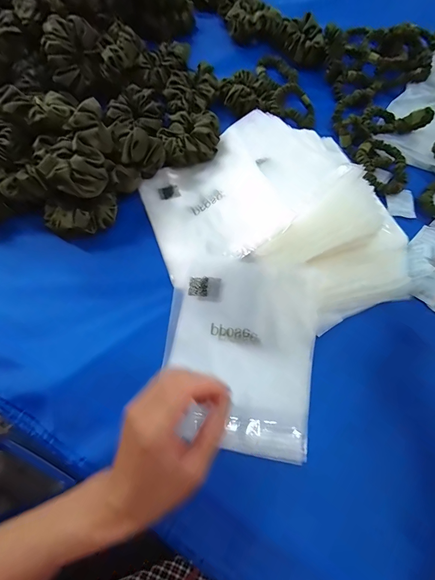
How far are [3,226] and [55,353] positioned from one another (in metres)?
0.17

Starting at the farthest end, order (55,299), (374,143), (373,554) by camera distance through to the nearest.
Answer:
(374,143) → (55,299) → (373,554)

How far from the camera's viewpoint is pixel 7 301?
1.194ft

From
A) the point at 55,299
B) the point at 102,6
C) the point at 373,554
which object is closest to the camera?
the point at 373,554

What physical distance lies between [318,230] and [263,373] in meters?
0.16

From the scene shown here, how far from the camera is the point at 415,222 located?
1.303 ft

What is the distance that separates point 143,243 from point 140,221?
0.03 m

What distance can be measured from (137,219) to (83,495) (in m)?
0.29

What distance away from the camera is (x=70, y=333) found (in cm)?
34.4

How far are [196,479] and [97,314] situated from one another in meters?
0.20

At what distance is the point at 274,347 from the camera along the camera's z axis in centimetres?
32.7

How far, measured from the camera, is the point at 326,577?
12.08 inches

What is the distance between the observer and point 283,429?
299mm

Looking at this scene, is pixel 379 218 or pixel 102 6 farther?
pixel 102 6

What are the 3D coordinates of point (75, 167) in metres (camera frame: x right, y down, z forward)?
(-0.150, -0.129, 0.341)

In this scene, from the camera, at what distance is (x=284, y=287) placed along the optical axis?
33.2 cm

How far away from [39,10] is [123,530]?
659 millimetres

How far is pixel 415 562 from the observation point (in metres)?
0.27

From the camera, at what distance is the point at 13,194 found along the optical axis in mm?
360

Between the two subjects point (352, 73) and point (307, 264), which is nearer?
point (307, 264)

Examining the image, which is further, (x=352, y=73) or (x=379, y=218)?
(x=352, y=73)

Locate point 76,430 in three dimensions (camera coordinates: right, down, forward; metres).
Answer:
(-0.132, 0.131, 0.303)

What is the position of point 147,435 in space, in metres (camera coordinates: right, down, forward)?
(-0.047, 0.099, 0.221)
